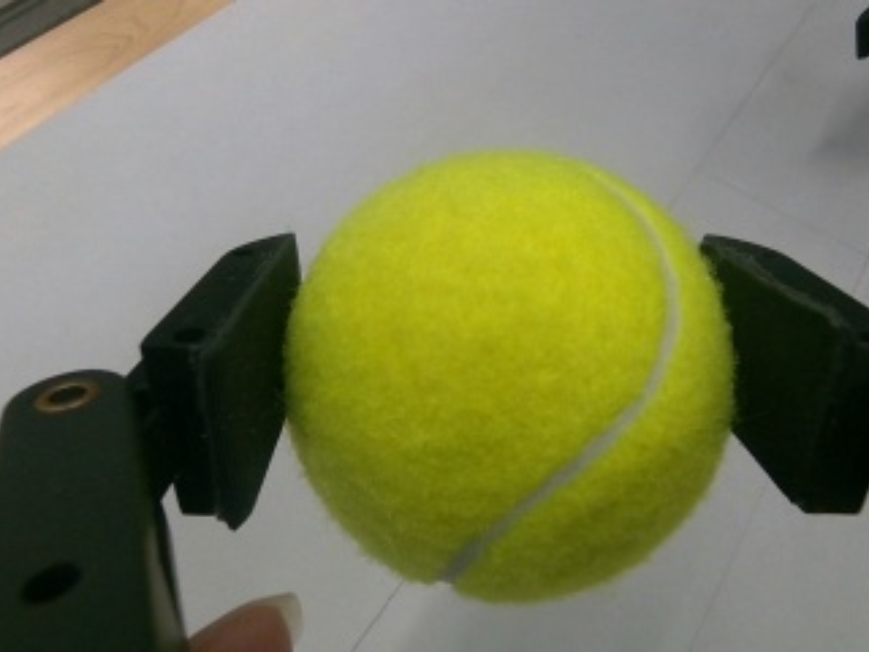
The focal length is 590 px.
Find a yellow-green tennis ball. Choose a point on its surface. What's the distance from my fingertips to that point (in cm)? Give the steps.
Where the fingertips would meet: pixel (484, 300), depth ≈ 10.8 cm
Yellow-green tennis ball: pixel (509, 335), depth ≈ 7.8 cm
Ahead = object depth − fingertip depth = 7.8 − 10.8 = -3.0 cm
Right of the fingertips ≈ 0.2 cm
Down from the fingertips ≈ 0.6 cm
Total distance = √(ahead² + right² + down²) = √((-3.0)² + 0.2² + 0.6²) = 3.1 cm
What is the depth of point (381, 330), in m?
0.082
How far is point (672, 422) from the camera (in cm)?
8.0
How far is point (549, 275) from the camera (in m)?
0.080
